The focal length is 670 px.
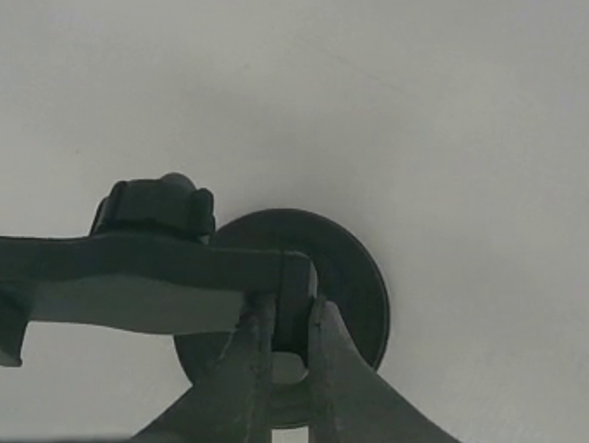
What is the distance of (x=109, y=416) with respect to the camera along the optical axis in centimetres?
34.9

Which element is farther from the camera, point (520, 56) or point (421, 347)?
point (520, 56)

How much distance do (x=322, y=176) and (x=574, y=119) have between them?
135 millimetres

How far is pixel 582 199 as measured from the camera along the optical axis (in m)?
0.342

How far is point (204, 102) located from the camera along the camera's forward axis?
0.379 m

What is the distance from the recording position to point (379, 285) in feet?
1.112

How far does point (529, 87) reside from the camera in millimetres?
358

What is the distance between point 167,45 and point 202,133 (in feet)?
0.192

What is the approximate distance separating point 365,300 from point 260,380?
0.241 meters

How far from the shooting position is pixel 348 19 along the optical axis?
37.9 centimetres

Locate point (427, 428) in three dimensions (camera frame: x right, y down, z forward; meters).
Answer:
(0.016, 0.025, 0.080)

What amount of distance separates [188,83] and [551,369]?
0.246m

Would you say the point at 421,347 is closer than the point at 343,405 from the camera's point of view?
No

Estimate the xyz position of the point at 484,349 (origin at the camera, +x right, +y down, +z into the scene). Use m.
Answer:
(0.095, 0.064, 0.333)

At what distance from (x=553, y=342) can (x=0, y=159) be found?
12.51 inches

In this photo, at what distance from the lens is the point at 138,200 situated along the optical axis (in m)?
0.165

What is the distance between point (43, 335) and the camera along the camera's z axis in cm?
36.2

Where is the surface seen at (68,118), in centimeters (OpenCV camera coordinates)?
(-13.0, -5.9, 38.8)

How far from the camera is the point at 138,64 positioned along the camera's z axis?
0.390 m

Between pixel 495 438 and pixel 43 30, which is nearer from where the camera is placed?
pixel 495 438

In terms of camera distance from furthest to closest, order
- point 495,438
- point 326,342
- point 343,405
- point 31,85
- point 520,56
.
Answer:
point 31,85, point 520,56, point 495,438, point 326,342, point 343,405

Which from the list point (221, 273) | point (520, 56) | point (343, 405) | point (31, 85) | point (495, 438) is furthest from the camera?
point (31, 85)

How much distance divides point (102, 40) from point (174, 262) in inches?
11.14
